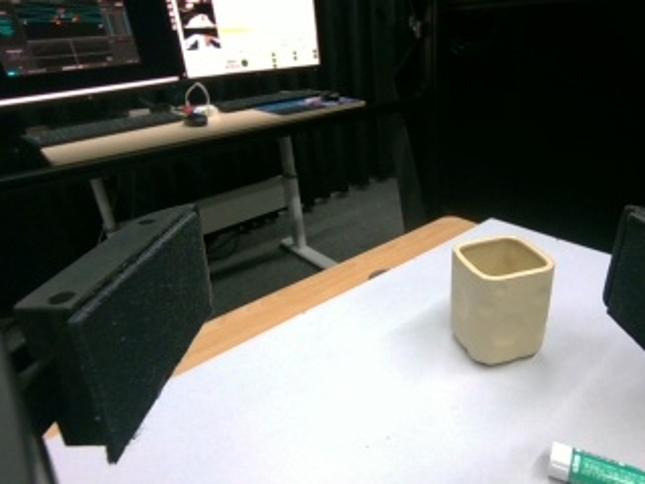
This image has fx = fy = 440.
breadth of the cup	95 mm
